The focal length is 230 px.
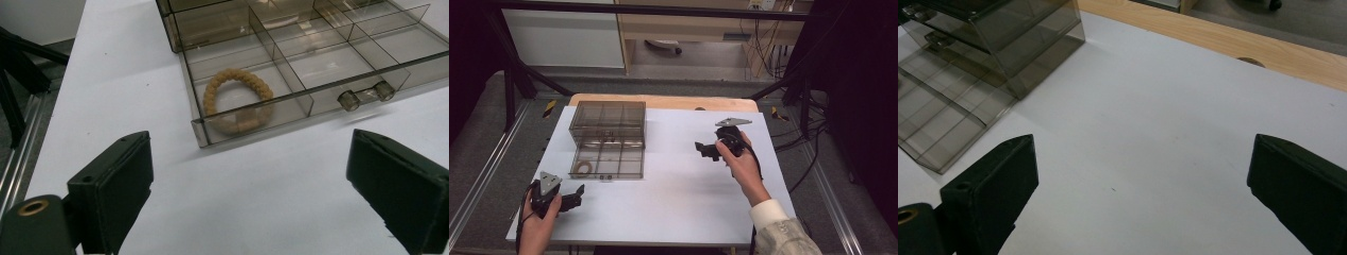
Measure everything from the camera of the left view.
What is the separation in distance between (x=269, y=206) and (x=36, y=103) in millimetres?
1431

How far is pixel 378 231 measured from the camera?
11.7cm

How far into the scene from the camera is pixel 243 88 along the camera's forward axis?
0.613ft

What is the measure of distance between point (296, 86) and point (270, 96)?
0.02 m

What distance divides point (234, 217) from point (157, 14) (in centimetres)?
25.4

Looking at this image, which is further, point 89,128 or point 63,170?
point 89,128

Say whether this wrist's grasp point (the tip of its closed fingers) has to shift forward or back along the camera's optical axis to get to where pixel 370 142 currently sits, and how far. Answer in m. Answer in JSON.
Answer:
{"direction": "back", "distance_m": 0.041}

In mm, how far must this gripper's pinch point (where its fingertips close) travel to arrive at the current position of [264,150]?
43

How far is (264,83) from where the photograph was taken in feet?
0.57

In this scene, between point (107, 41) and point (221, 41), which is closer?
point (221, 41)

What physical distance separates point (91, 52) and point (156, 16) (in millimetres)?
86

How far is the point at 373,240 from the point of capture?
0.12 metres

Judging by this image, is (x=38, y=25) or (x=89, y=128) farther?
(x=38, y=25)

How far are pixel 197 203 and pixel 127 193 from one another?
6.9 cm

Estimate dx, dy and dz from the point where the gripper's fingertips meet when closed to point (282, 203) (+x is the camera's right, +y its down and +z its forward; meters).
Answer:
(0.023, 0.036, 0.017)

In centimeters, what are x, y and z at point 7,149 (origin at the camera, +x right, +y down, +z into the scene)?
(-95.0, 9.4, 100.0)

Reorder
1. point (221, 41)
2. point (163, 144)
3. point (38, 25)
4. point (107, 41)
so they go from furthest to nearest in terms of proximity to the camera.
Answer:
point (38, 25) > point (107, 41) > point (221, 41) > point (163, 144)

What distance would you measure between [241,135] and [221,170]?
0.091ft

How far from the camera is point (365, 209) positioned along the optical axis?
124mm

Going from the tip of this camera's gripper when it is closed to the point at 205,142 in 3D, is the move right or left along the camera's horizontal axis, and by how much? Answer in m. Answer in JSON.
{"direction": "left", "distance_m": 0.023}

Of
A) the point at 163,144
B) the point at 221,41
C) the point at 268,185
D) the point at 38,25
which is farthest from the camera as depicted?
the point at 38,25

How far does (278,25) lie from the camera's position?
23.0 centimetres

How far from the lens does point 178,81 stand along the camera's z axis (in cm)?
20.0

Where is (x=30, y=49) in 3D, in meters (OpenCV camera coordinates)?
(-0.900, -0.361, 1.054)

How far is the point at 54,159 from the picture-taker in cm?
16.3

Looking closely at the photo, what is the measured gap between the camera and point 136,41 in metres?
0.24

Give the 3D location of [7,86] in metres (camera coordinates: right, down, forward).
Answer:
(-0.939, -0.177, 0.989)
